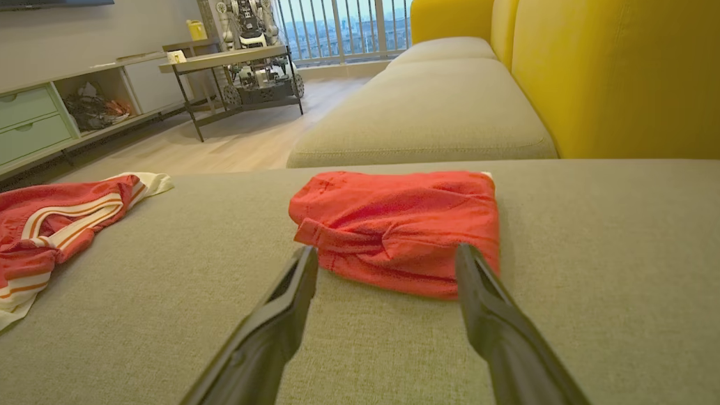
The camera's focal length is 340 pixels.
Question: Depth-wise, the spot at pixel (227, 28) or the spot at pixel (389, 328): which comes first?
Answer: The spot at pixel (389, 328) is closer to the camera.

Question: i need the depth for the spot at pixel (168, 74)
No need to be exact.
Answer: Somewhere near 272 centimeters.

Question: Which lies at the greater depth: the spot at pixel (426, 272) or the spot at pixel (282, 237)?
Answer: The spot at pixel (282, 237), by depth.

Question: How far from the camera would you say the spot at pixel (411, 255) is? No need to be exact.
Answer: It's 24 centimeters away.

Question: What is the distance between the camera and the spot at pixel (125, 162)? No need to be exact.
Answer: Depth: 212 centimeters.

